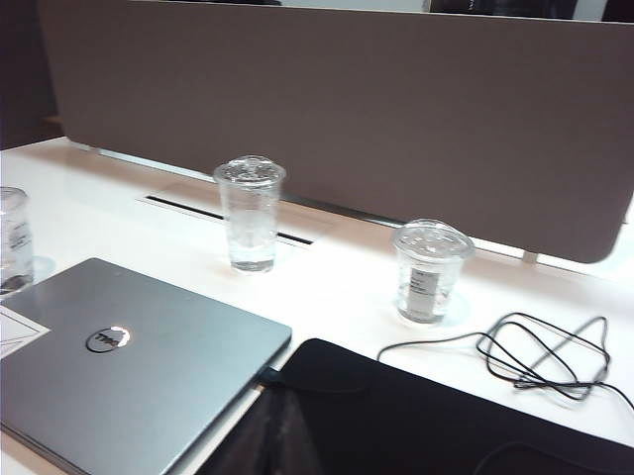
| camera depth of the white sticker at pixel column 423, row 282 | 20.2 in |
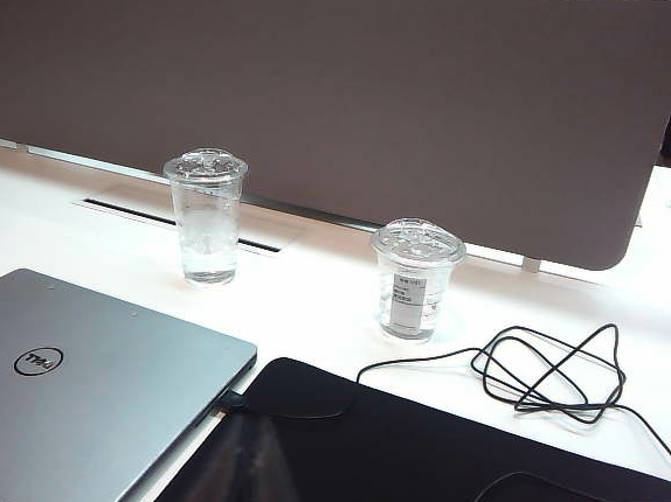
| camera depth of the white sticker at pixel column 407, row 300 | 20.9 in |
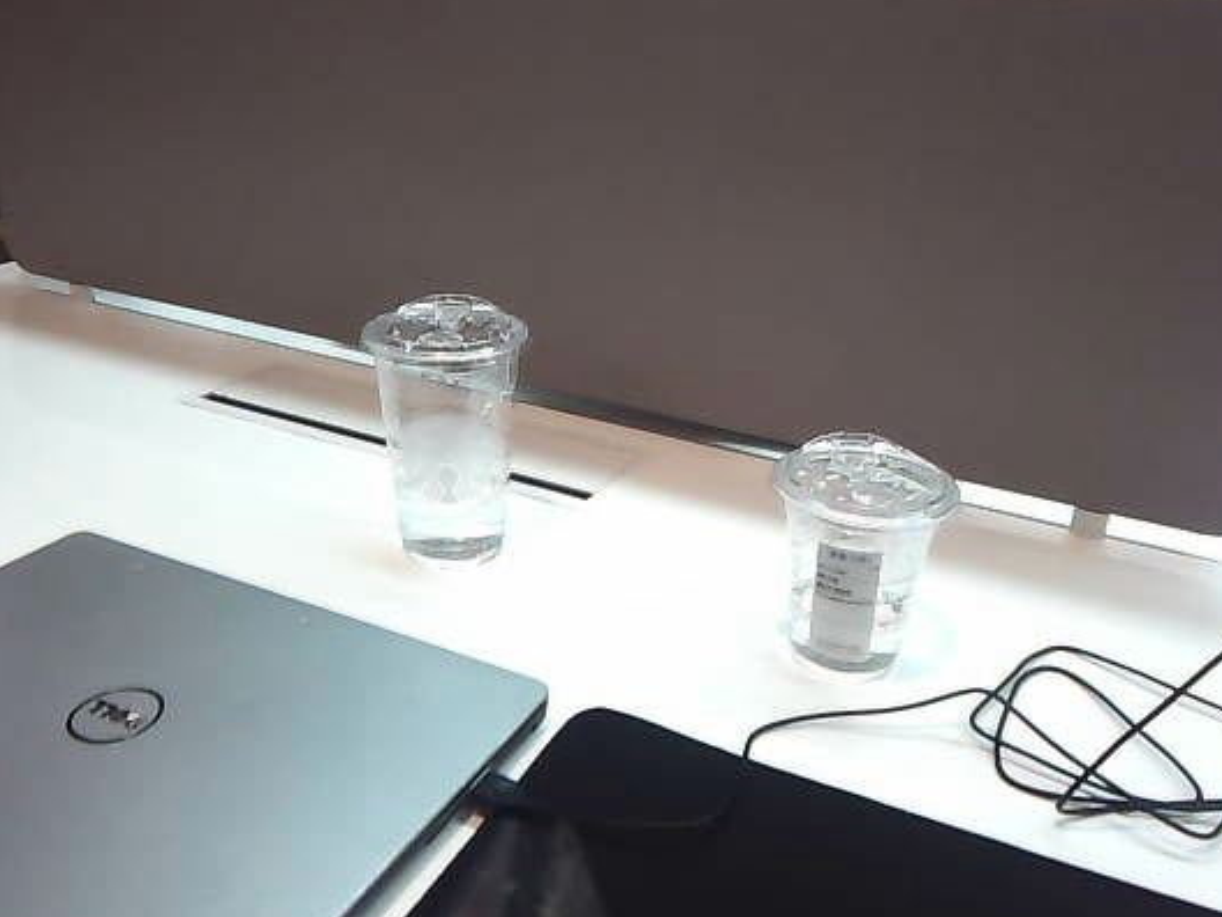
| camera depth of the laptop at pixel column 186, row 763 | 17.8 in |
